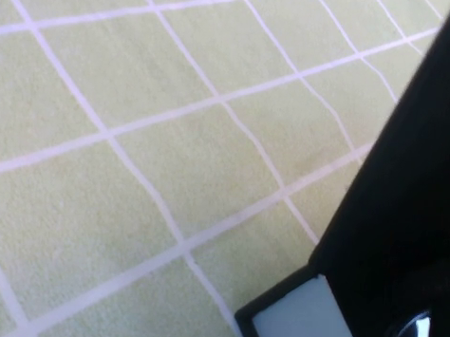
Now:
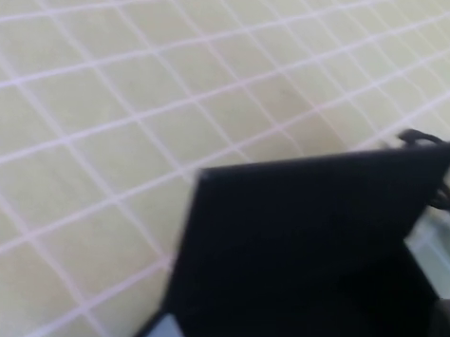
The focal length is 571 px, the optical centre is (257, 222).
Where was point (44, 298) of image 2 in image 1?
[131, 227]
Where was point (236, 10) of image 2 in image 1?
out of view
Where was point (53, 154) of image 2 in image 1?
[136, 24]
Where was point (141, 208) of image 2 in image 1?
[254, 116]
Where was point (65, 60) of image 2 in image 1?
out of view
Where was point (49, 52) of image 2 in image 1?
out of view
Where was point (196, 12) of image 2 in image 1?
out of view
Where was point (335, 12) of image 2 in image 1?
out of view
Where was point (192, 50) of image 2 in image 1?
out of view
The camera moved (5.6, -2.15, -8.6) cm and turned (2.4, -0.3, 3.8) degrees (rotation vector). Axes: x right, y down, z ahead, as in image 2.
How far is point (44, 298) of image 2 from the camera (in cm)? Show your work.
Same point in image 1: (131, 227)
Lens distortion: small
Without the rotation = (131, 227) rotated by (-2.4, 0.3, -3.8) degrees = (135, 259)
Shift in x = 135 - 44 = 91 px
Pixels from centre = 135 - 257 = -122 px
Depth = (focal length * move right - pixels from centre * move ahead) / shift = (571 * 5.6 - (-122) * (-8.6)) / 91 = (3197.6 - 1049.2) / 91 = 2148.4 / 91 = 23.6 cm
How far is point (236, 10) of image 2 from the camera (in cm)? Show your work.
Same point in image 1: out of view, so can't triangulate
Depth ≈ 42.8 cm
